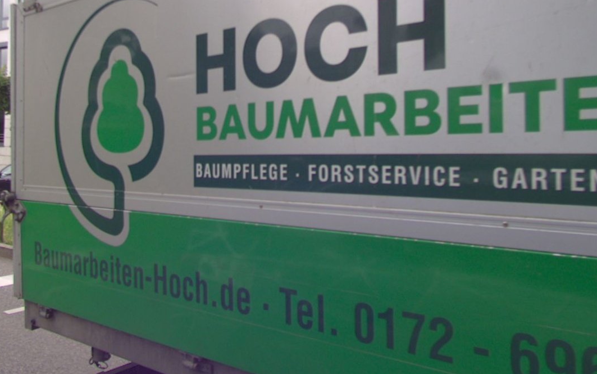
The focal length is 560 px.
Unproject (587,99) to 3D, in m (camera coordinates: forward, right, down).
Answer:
(1.18, 0.57, -0.17)

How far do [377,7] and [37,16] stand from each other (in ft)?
4.23

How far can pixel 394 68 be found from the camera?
46.6 inches

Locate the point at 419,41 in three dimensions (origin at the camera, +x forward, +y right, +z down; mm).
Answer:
(1319, 277, -327)

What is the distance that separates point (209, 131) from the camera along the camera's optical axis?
1.76m

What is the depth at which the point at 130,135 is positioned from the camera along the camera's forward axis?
2078 millimetres

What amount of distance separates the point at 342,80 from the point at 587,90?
0.50 m

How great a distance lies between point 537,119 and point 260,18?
67 centimetres

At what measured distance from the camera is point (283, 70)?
5.02ft

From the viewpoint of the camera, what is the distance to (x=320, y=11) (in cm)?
137

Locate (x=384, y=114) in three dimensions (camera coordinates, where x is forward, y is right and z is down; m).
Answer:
(1.26, 0.19, -0.16)

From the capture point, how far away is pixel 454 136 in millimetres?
1314

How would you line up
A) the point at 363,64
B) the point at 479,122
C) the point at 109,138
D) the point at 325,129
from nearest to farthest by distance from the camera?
the point at 479,122 < the point at 363,64 < the point at 325,129 < the point at 109,138

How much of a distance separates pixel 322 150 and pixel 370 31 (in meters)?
0.30

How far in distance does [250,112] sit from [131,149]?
79 centimetres

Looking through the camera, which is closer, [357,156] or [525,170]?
[525,170]

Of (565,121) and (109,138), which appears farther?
(109,138)

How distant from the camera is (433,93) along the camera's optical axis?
1.26m

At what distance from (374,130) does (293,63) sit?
0.35 meters

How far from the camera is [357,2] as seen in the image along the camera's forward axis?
1293 millimetres

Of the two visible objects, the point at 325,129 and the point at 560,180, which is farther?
the point at 325,129

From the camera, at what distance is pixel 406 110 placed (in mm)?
1277

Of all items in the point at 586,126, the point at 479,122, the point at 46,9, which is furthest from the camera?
the point at 46,9
